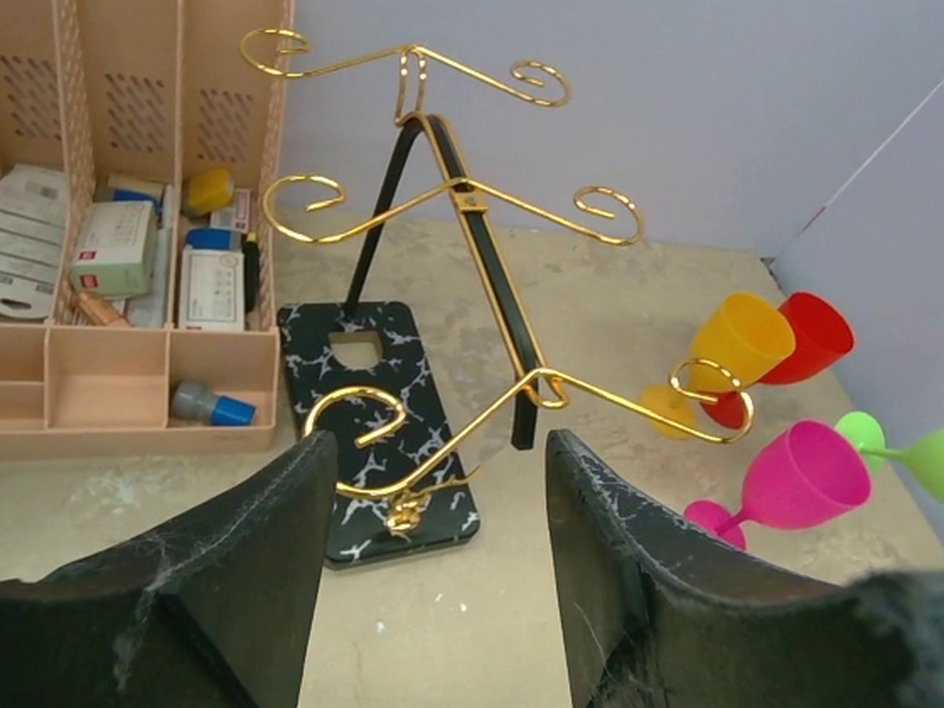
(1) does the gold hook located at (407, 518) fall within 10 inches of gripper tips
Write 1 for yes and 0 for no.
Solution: 0
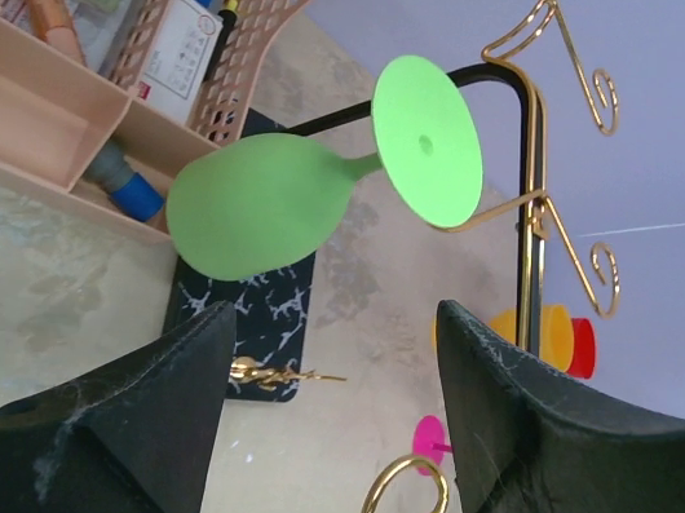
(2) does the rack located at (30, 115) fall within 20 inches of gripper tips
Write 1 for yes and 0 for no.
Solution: 1
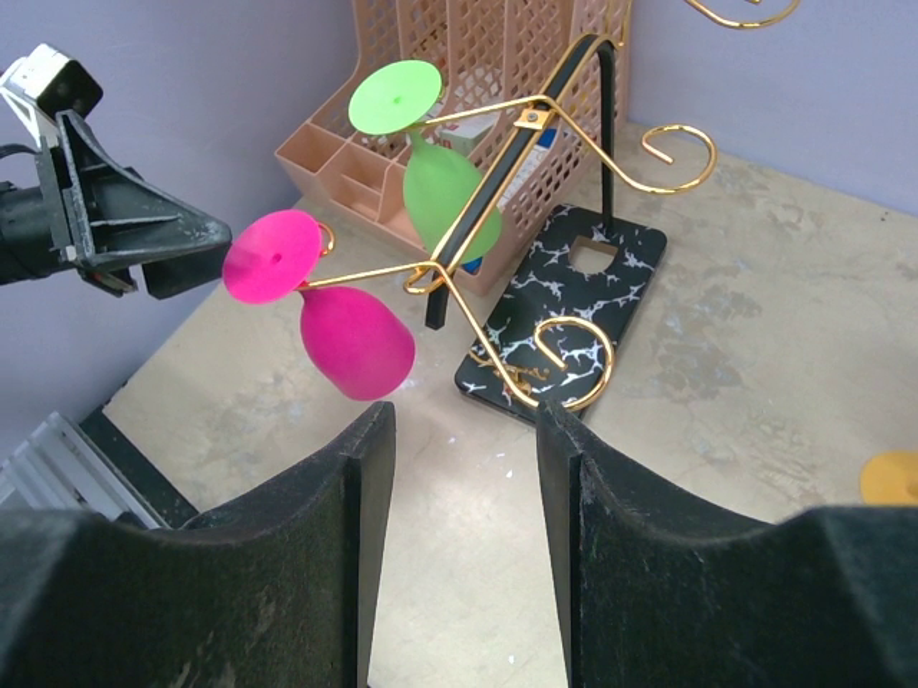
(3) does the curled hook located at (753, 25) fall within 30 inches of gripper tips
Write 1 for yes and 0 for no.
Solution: 1
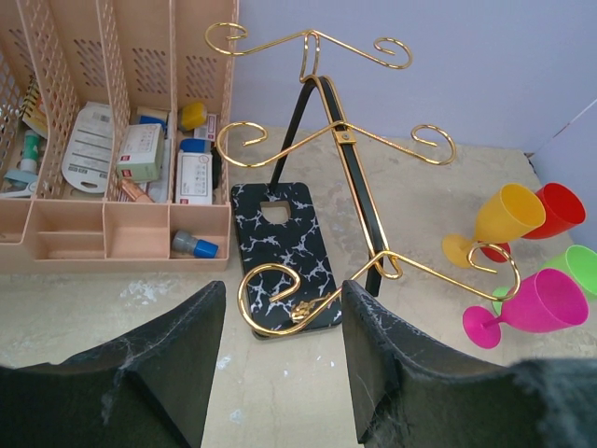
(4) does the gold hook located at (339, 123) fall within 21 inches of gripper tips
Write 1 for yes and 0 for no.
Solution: 1
